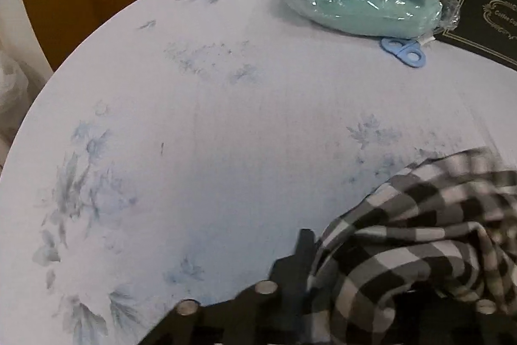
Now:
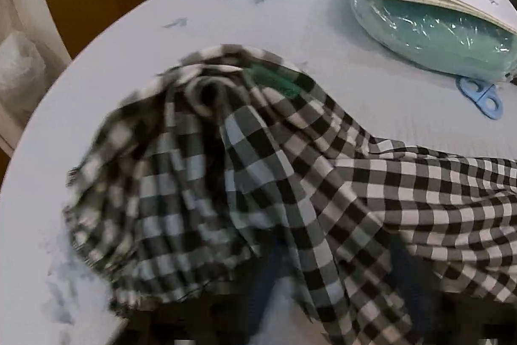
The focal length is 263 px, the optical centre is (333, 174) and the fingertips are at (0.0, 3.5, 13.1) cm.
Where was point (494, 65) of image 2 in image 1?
[410, 22]
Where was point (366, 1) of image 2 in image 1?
out of view
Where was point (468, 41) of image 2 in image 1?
[382, 5]
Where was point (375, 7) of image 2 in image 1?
out of view
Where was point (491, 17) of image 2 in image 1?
out of view
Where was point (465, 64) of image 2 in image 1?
[382, 24]
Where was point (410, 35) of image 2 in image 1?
[329, 8]
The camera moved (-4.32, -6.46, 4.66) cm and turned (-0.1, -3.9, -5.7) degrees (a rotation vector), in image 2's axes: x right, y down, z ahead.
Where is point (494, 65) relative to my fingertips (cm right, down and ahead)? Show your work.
Same point in image 1: (410, 22)
Lens distortion: too large to triangulate
Depth ≈ 23.9 cm
Right of the camera ≈ 18.3 cm
Down from the camera ≈ -12.4 cm
Offset = (right, down, depth) - fingertips = (18.3, -12.4, 23.9) - (0.0, 3.5, 13.1) = (18.3, -15.9, 10.8) cm
Would the fingertips close on that exact spot? no
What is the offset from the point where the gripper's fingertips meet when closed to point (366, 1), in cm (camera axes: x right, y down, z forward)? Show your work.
Same point in image 1: out of view, so can't triangulate
Depth ≈ 22.5 cm
Right of the camera ≈ 3.4 cm
Down from the camera ≈ -17.6 cm
Offset = (right, down, depth) - fingertips = (3.4, -17.6, 22.5) - (0.0, 3.5, 13.1) = (3.4, -21.1, 9.4) cm
Would the fingertips close on that exact spot? no
